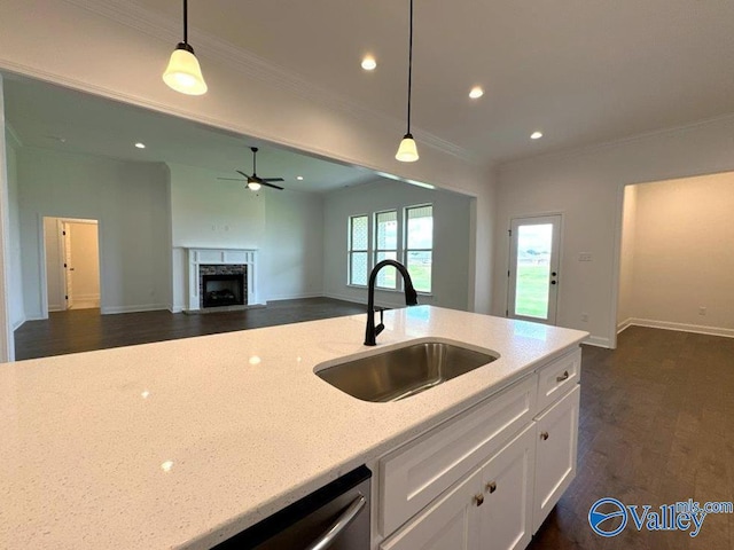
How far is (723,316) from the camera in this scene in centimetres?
523

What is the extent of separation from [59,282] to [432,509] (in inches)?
357

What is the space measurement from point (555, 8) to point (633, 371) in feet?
12.2

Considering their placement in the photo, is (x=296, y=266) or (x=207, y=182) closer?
(x=207, y=182)

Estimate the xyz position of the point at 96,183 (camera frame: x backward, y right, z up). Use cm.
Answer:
(-617, -534, 180)

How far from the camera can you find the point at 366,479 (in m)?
0.66

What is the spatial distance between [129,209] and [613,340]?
9006 millimetres

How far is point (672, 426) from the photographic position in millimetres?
2428

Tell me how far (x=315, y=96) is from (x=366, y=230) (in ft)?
16.4

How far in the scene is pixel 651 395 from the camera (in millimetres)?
2947

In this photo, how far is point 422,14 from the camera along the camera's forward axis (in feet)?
7.37

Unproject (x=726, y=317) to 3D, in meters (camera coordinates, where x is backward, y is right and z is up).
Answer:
(-5.20, 5.98, -0.72)

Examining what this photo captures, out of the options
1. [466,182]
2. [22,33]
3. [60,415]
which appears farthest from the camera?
[466,182]

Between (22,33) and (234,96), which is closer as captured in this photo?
(22,33)

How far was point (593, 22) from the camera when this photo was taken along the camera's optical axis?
230cm

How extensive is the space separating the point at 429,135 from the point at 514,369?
4.04 m

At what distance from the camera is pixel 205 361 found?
1130 millimetres

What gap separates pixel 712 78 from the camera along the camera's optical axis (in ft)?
9.59

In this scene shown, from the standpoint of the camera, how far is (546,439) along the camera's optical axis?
1356 mm

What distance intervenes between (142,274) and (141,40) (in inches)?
222

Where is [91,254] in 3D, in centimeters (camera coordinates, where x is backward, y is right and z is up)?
(-800, -706, 51)

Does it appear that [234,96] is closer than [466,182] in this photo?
Yes

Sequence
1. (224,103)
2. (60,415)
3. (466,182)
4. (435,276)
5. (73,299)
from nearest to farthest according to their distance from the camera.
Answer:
(60,415), (224,103), (466,182), (435,276), (73,299)
